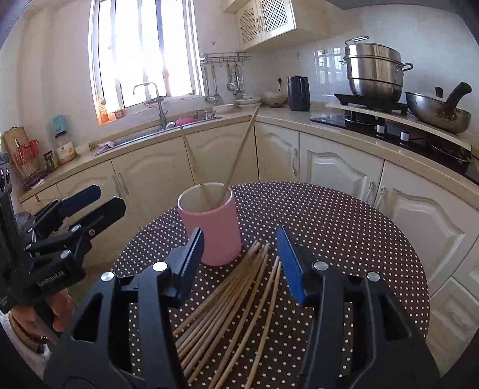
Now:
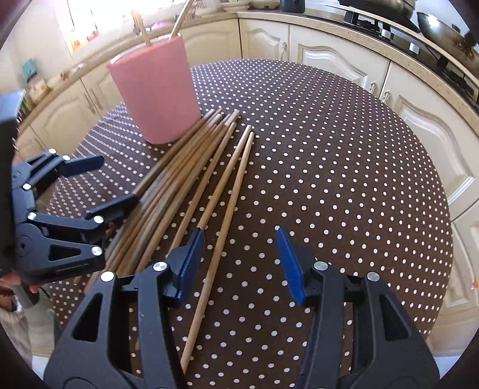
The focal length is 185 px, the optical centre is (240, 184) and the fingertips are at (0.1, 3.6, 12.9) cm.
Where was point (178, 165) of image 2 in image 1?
[232, 285]
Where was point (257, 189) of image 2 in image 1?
[285, 300]
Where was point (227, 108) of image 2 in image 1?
[260, 239]
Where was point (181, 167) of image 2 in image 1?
[235, 286]
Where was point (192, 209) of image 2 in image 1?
[245, 314]
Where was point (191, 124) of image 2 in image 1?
[235, 251]
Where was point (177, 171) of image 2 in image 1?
[232, 288]
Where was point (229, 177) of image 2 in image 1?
[267, 293]
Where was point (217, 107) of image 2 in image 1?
[252, 238]
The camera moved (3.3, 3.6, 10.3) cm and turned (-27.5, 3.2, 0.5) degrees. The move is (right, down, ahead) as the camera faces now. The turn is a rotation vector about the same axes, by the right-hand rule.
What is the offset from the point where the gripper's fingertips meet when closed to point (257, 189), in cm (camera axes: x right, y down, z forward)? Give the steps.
In image 1: (285, 300)
Lens distortion: too large to triangulate
Depth: about 14.3 cm
Right of the camera = (x - centre x) * depth / focal length = (257 - 240) * 14.3 / 185 = 1.3 cm
Down from the camera = (y - centre y) * depth / focal length = (189 - 184) * 14.3 / 185 = 0.4 cm
From the fingertips = (right, down, depth) - fingertips = (1.3, 0.4, 14.3) - (0.1, 3.6, 12.9) = (1.2, -3.2, 1.4) cm
Would closing now pinch that exact spot? no
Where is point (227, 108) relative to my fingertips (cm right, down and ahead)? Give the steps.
In image 1: (260, 239)
Lens distortion: too large to triangulate
Depth: about 21.1 cm
Right of the camera: about -1.5 cm
Down from the camera: about -9.3 cm
From the fingertips = (right, down, depth) - fingertips = (-1.5, -9.3, 21.1) - (0.1, 3.6, 12.9) = (-1.6, -12.9, 8.2) cm
Would closing now pinch that exact spot? no
